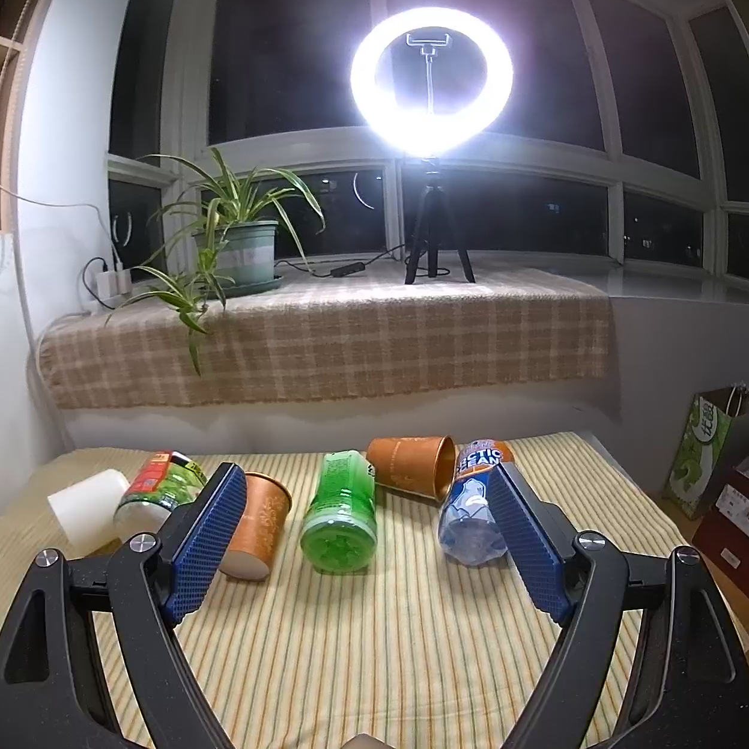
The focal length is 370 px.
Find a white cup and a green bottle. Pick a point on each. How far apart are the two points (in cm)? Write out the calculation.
White cup: pixel (86, 506), depth ≈ 26.7 cm
Green bottle: pixel (342, 512), depth ≈ 27.9 cm
Gap across the image ≈ 25.6 cm
Depth gap = 27.9 − 26.7 = 1.2 cm
Straight-line distance = √(gap across the image² + depth gap²) = √(25.6² + 1.2²) = 25.6 cm
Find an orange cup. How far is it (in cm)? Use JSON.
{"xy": [257, 524], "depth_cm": 28.3}
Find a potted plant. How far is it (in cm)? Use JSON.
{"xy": [236, 257], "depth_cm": 54.1}
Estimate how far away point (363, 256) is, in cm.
112.9
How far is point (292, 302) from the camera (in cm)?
46.1
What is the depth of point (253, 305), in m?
0.460
